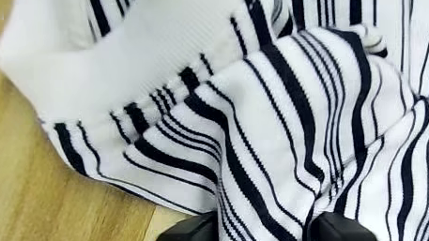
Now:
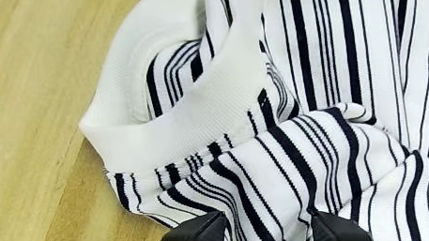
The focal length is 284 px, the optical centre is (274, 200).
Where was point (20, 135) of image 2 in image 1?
out of view
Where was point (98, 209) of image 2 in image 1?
[5, 138]
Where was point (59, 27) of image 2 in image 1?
out of view
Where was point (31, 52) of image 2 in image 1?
out of view
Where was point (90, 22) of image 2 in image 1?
out of view
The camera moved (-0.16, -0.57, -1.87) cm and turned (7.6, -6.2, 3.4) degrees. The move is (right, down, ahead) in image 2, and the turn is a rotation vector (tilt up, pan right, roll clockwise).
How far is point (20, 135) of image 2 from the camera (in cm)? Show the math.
Match in image 1: out of view, so can't triangulate
Depth ≈ 11.4 cm
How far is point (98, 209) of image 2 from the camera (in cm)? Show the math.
Match in image 1: (5, 138)
Lens distortion: small
With the camera's turn undone = (5, 138) rotated by (-7.6, 6.2, -3.4) degrees = (60, 194)
Parallax in x = 60 − 98 = -38 px
Pixels from centre = 60 − 274 = -214 px
Depth = (focal length × move right − pixels from centre × move ahead) / parallax = (284 × (-0.16) − (-214) × (-1.87)) / (-38) = (-45.44 − 400.18) / (-38) = -445.62 / (-38) = 11.7 cm
